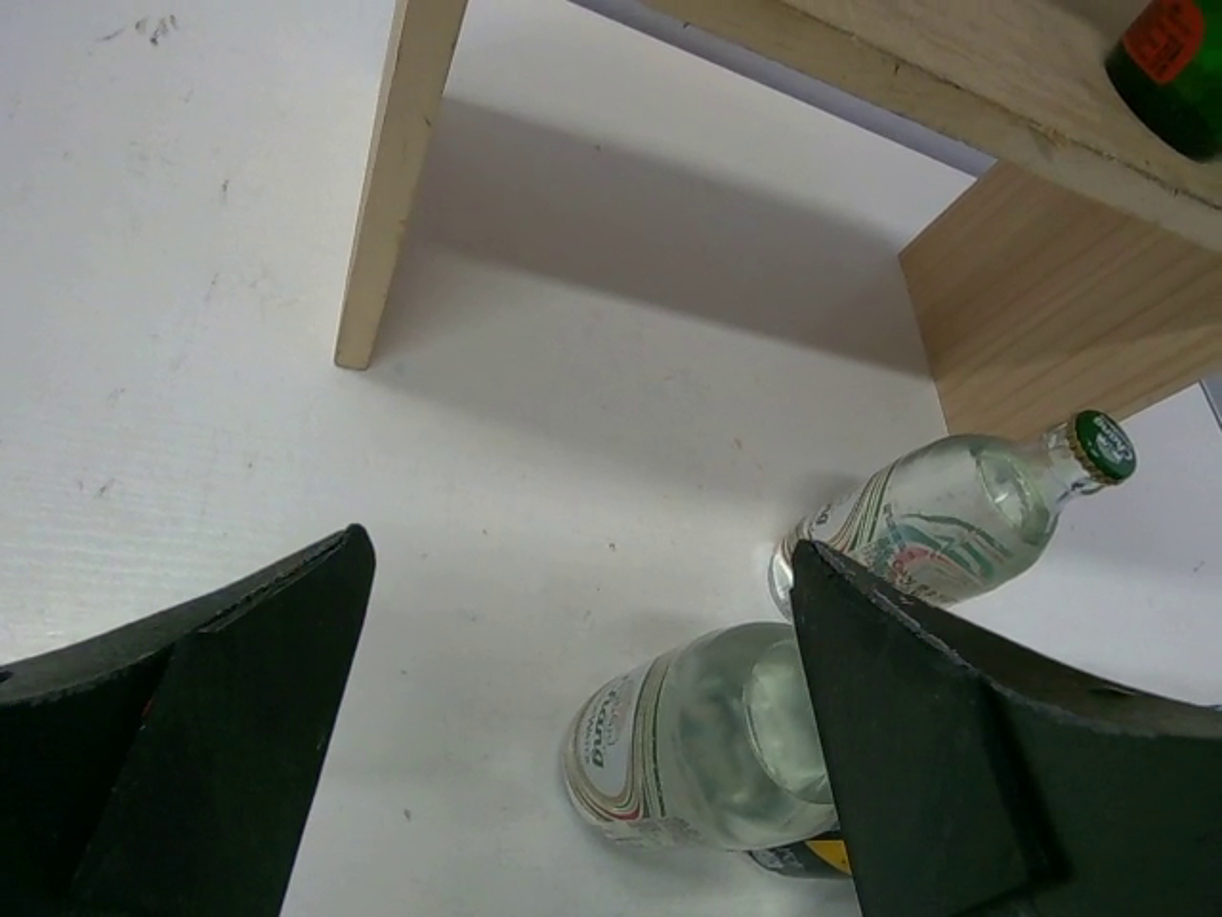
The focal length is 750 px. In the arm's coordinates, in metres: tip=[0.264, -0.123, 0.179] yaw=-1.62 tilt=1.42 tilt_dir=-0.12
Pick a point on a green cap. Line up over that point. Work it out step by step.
Green cap: pixel (1104, 449)
Where the gripper would land: (405, 711)
Offset right in the image ≈ 0.190 m
Offset up in the image ≈ 0.072 m
Image right, in the arm's axes = (cos(yaw), sin(yaw)) = (cos(-1.62), sin(-1.62)) = (-0.049, -0.999)
Image up, in the arm's axes = (-sin(yaw), cos(yaw)) = (0.999, -0.049)
Move = offset right × image right + offset up × image up = 0.190 × (-0.049, -0.999) + 0.072 × (0.999, -0.049) = (0.063, -0.193) m
New position = tip + move = (0.264, -0.123) + (0.063, -0.193) = (0.327, -0.316) m
Length of the move = √(0.063² + (-0.193)²) = 0.203 m
Lined up before moving (within 0.02 m)? 0.203 ≥ 0.02, so no
